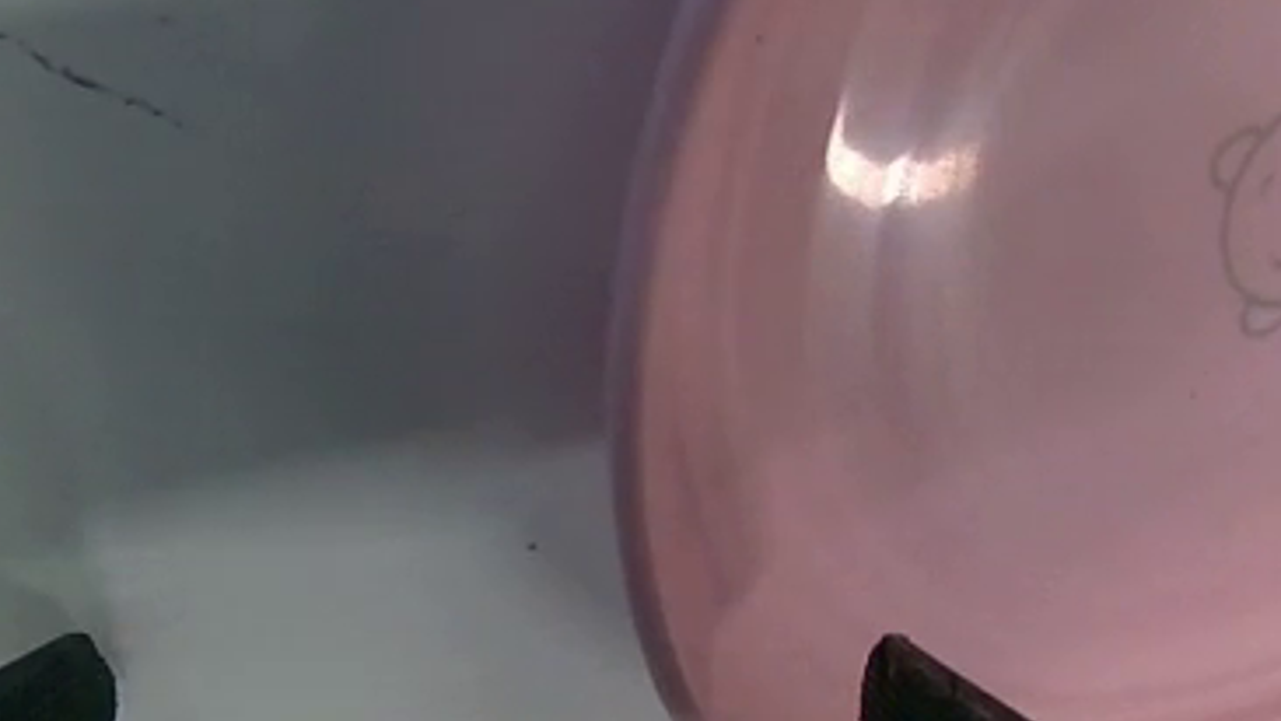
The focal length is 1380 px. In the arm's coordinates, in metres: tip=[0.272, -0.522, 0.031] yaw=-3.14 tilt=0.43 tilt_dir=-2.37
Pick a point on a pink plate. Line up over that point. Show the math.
Pink plate: pixel (1135, 323)
Spot straight below the gripper: (452, 597)
Error right in the picture ≈ 0.081 m
Error up in the picture ≈ 0.025 m
Picture right, in the arm's axes = (cos(yaw), sin(yaw)) = (cos(-3.14), sin(-3.14)) = (-1.000, -0.002)
Picture up, in the arm's axes = (-sin(yaw), cos(yaw)) = (0.002, -1.000)
Move = error right × picture right + error up × picture up = 0.081 × (-1.000, -0.002) + 0.025 × (0.002, -1.000) = (-0.081, -0.025) m
Goal = tip + move = (0.272, -0.522) + (-0.081, -0.025) = (0.191, -0.547) m
Length of the move = √((-0.081)² + (-0.025)²) = 0.085 m
Lined up already (within 0.02 m)? 0.085 ≥ 0.02, so no
